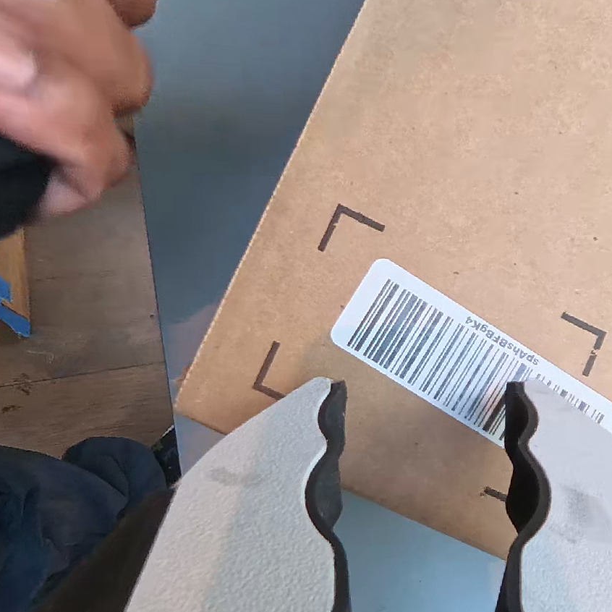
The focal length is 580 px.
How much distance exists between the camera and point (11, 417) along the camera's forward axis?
1016 mm

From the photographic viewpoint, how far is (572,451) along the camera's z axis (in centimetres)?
9.2

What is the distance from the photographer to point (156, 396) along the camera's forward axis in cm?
101.4

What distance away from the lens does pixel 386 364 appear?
0.149 meters

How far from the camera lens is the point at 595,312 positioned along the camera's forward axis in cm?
14.6

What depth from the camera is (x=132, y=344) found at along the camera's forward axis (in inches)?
41.13

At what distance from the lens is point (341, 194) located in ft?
0.531
